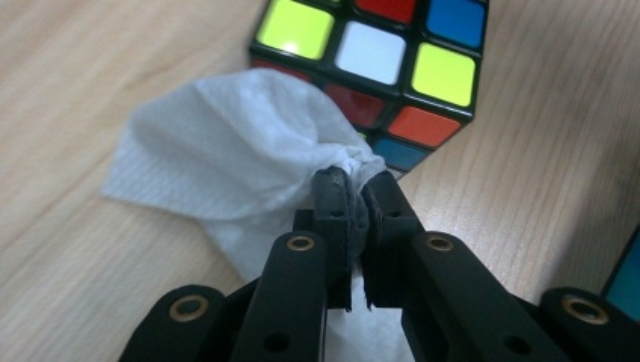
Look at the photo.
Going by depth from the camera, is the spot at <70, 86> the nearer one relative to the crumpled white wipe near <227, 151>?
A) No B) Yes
A)
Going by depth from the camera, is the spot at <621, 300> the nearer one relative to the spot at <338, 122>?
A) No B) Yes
A)
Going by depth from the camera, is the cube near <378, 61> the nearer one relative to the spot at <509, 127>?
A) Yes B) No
A)
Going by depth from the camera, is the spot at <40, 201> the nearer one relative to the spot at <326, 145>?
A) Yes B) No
B)
